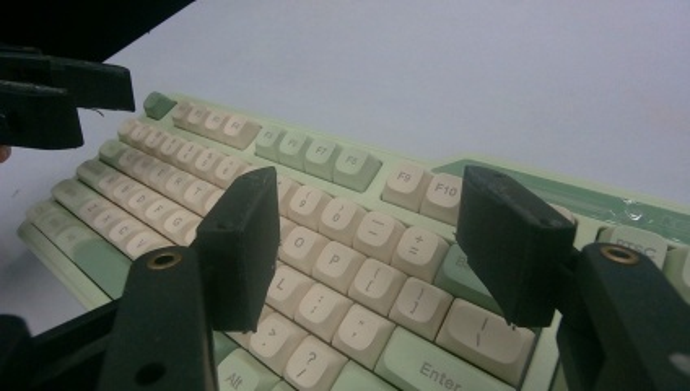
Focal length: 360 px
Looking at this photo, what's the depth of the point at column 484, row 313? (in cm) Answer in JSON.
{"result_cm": 11.7}
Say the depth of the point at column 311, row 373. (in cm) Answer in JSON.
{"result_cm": 12.0}
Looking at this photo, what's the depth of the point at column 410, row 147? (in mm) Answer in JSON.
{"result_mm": 220}
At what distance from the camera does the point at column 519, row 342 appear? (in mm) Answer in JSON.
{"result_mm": 109}
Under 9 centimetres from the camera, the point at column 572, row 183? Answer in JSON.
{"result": false}
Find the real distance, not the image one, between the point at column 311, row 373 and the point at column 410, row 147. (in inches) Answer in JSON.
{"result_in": 5.7}
